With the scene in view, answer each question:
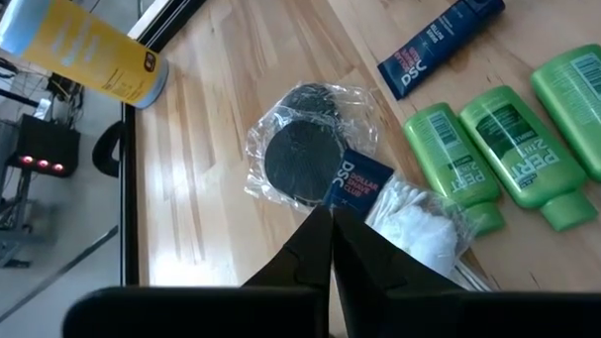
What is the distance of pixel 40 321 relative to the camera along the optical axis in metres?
2.704

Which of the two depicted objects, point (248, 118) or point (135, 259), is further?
point (135, 259)

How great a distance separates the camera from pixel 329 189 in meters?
0.280

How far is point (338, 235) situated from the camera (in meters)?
0.089

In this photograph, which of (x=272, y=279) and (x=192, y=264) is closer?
(x=272, y=279)

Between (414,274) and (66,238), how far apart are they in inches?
141.41

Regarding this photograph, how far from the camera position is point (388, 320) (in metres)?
0.054

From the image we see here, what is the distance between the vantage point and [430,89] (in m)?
0.273

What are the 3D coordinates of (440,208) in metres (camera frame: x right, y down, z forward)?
(0.095, 0.027, 0.218)

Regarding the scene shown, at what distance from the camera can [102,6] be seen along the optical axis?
411.6 cm

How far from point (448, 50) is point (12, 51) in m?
0.563

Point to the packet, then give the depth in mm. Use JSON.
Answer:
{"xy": [418, 222], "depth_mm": 218}

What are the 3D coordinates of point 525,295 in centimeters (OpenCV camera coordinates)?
(2.5, 1.4, 3.5)

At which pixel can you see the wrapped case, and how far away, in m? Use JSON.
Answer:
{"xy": [304, 160], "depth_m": 0.311}

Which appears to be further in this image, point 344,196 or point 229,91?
point 229,91

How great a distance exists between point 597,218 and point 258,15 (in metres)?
0.442

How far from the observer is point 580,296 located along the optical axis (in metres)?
0.035

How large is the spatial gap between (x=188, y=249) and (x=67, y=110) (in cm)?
416.7

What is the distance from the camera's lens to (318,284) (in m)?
0.060
